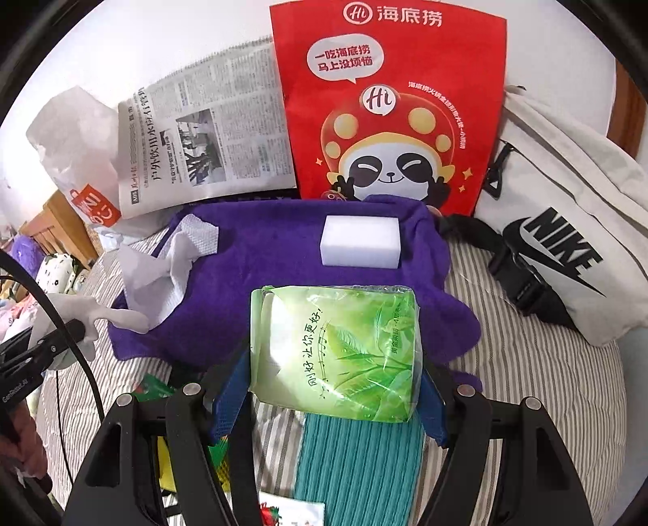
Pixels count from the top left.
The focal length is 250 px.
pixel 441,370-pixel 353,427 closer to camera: Pixel 441,370.
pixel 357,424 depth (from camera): 15 cm.
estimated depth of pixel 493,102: 16 cm.
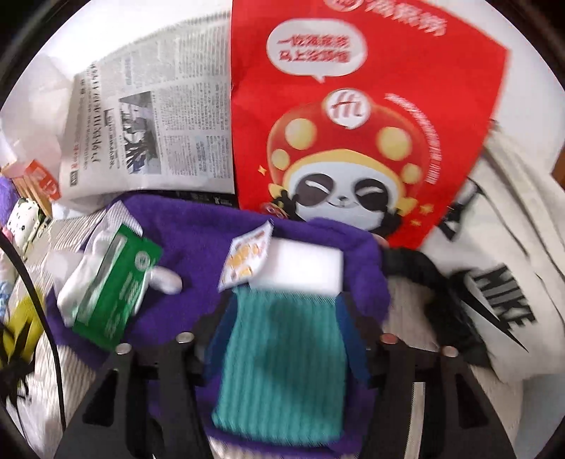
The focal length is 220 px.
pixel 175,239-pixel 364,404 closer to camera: Pixel 364,404.
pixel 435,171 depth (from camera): 16 cm.
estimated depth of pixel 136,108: 17 cm.
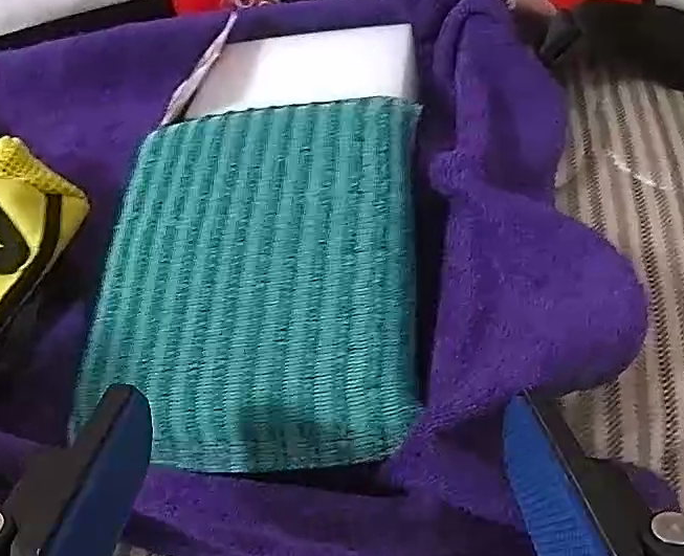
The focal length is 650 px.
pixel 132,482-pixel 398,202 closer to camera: Pixel 132,482.
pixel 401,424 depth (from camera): 13 cm.
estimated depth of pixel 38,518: 8 cm.
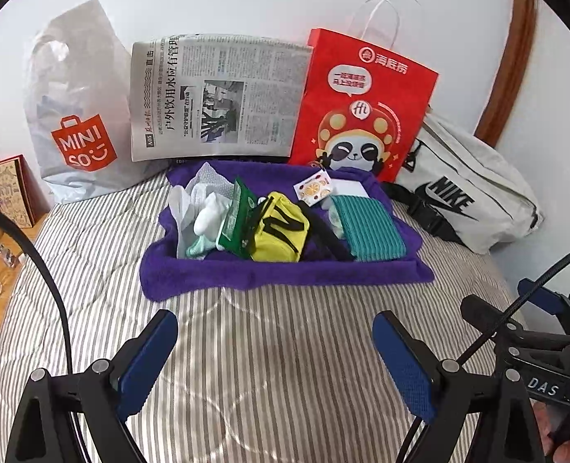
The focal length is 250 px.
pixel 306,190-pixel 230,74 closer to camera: Pixel 230,74.
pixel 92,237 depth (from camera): 29 cm.
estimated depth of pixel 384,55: 31 cm.
